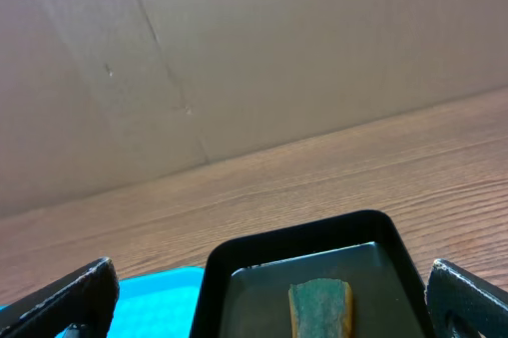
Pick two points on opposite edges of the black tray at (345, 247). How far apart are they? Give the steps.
Real span ≈ 19.5 cm
Edge pixels: (204, 276), (417, 273)
Apparent span = √((417 - 204)² + (276 - 273)²) = 213 px
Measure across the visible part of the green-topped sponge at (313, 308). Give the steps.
Real span ≈ 2.9 cm
Edge pixels: (290, 308), (351, 308)
Apparent span = 351 - 290 = 61 px
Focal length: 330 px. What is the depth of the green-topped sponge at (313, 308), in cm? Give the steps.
Distance from the camera = focal length × real span / apparent span = 330 × 2.9 / 61 = 15.7 cm
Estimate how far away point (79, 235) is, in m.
0.545
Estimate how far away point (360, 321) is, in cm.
26.5
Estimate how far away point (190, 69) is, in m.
0.576
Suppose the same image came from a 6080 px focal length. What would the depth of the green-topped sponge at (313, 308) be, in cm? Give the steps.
Distance from the camera = focal length × real span / apparent span = 6080 × 2.9 / 61 = 289.0 cm
